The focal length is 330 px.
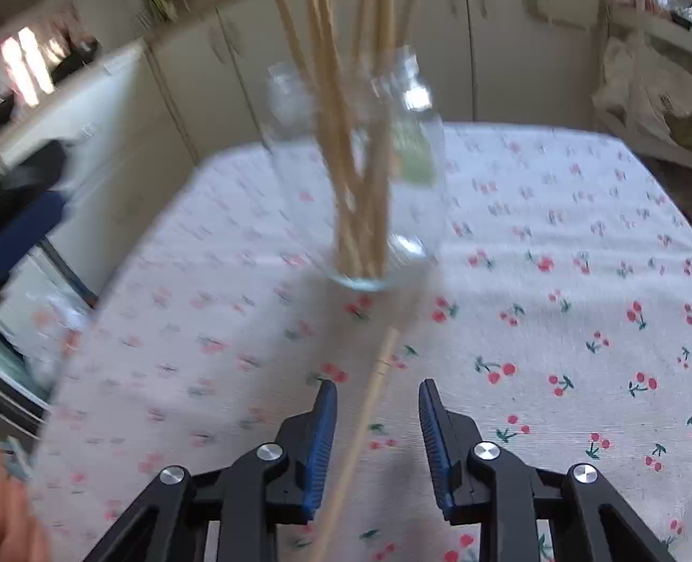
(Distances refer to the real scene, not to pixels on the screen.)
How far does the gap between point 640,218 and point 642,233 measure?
0.057 feet

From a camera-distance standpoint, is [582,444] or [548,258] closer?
[582,444]

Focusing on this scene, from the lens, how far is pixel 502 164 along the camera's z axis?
240 millimetres

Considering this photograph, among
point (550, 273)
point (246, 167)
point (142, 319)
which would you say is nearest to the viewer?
point (550, 273)

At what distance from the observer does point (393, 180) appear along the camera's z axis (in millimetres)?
137

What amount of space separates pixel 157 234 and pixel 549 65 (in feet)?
2.933

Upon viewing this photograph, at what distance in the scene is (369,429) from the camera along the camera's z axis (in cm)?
12.8

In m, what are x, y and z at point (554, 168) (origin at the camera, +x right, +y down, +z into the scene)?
(0.171, -0.100, 0.223)

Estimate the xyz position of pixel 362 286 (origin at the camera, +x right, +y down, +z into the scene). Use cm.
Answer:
(0.9, 0.3, 18.2)

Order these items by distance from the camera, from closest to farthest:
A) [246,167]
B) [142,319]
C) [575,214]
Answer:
[575,214] → [142,319] → [246,167]

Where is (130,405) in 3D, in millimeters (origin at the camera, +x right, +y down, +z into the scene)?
(-137, 73, 162)

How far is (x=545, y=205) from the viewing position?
0.196 meters

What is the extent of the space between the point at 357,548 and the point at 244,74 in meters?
1.180

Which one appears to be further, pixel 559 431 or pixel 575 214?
pixel 575 214

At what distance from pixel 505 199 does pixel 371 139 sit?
137 mm

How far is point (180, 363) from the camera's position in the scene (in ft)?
0.581

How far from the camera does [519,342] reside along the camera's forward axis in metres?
0.137

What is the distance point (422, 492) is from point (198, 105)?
134.0cm

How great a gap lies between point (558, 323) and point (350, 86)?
14.3cm

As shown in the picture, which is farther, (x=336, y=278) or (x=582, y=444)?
(x=336, y=278)

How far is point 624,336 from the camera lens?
0.392ft

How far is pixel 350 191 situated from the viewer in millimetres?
139

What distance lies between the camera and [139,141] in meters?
0.965
